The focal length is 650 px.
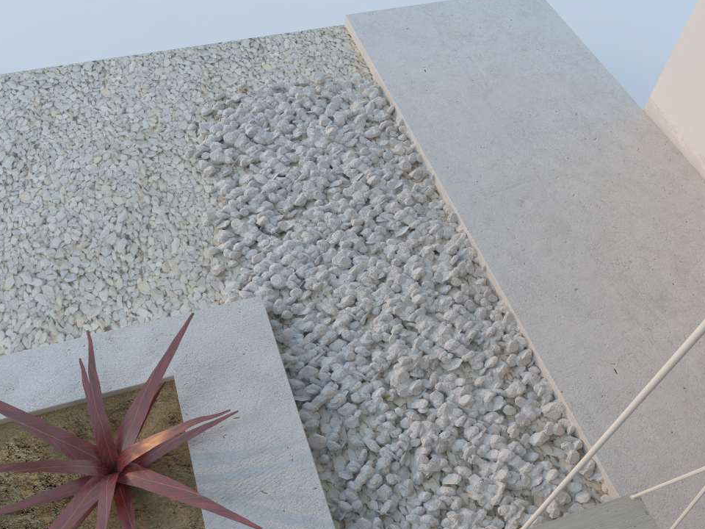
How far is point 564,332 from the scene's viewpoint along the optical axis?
2216 mm

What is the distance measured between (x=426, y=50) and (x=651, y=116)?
1077 mm

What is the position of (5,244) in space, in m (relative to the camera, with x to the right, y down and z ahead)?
(-1.28, -0.07, 2.41)

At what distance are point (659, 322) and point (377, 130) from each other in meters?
1.39

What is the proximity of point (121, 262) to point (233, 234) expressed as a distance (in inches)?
16.5

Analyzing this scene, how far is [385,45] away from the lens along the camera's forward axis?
323cm

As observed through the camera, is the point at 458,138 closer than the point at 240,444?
No

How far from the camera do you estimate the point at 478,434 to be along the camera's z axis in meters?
1.99

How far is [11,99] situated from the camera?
2.93 metres

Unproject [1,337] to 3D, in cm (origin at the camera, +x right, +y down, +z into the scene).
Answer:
(-117, 24, 216)

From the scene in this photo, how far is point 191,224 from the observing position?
2.52m

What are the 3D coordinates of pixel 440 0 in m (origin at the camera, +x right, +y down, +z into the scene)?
(0.63, -1.89, 4.85)

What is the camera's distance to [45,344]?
215 centimetres

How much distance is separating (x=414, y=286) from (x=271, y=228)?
23.5 inches

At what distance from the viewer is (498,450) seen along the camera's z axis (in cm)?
197

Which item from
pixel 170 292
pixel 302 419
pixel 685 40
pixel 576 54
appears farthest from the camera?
pixel 576 54

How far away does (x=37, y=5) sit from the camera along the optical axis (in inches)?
179

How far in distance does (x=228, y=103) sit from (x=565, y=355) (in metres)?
1.80

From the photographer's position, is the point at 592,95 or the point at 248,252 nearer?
the point at 248,252

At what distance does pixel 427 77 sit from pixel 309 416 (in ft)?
5.88

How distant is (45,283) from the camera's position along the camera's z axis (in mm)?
2307

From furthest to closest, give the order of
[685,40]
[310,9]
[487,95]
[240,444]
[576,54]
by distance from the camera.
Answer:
1. [310,9]
2. [576,54]
3. [487,95]
4. [685,40]
5. [240,444]

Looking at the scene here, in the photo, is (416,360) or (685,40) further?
(685,40)
